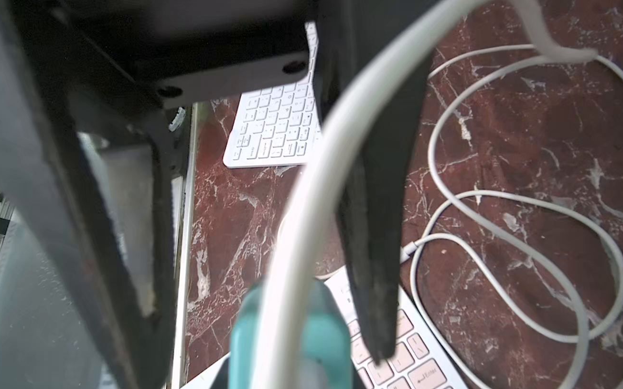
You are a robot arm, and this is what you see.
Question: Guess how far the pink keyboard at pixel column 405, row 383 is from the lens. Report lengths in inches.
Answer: 8.9 in or so.

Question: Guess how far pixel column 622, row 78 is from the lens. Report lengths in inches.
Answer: 9.3 in or so.

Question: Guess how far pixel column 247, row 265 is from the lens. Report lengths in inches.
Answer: 12.8 in or so.

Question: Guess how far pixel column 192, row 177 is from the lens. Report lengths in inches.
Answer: 16.2 in or so.

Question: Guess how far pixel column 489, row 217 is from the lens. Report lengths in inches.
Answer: 9.6 in or so.

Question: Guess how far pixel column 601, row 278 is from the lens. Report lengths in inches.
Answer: 8.2 in or so.

